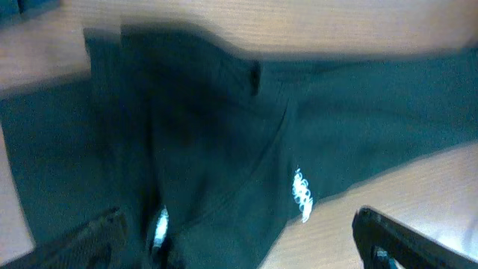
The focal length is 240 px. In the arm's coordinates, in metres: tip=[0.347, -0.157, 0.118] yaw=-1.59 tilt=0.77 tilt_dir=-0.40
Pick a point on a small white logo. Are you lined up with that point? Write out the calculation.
Small white logo: pixel (301, 193)
Spot straight below the gripper: (189, 206)
Gap right in the picture: about 0.111 m
Gap up in the picture: about 0.012 m
Picture right, in the arm's axes = (cos(yaw), sin(yaw)) = (cos(-1.59), sin(-1.59)) = (-0.019, -1.000)
Picture up, in the arm's axes = (-sin(yaw), cos(yaw)) = (1.000, -0.019)
Move = gap right * picture right + gap up * picture up = 0.111 * (-0.019, -1.000) + 0.012 * (1.000, -0.019) = (0.010, -0.111) m
Goal = tip + move = (0.347, -0.157) + (0.010, -0.111) = (0.357, -0.268) m
Distance to move = sqrt(0.010^2 + (-0.111)^2) = 0.111 m
Lined up (within 0.02 m)? 0.111 >= 0.02, so no
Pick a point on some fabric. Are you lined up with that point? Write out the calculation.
Fabric: pixel (190, 129)
Spot straight below the gripper: (189, 206)
Gap right in the picture: about -0.004 m
Gap up in the picture: about 0.067 m
Picture right, in the arm's axes = (cos(yaw), sin(yaw)) = (cos(-1.59), sin(-1.59)) = (-0.019, -1.000)
Picture up, in the arm's axes = (-sin(yaw), cos(yaw)) = (1.000, -0.019)
Move = gap right * picture right + gap up * picture up = -0.004 * (-0.019, -1.000) + 0.067 * (1.000, -0.019) = (0.067, 0.003) m
Goal = tip + move = (0.347, -0.157) + (0.067, 0.003) = (0.414, -0.154) m
Distance to move = sqrt(0.067^2 + 0.003^2) = 0.067 m
Lined up (within 0.02 m)? 0.067 >= 0.02, so no
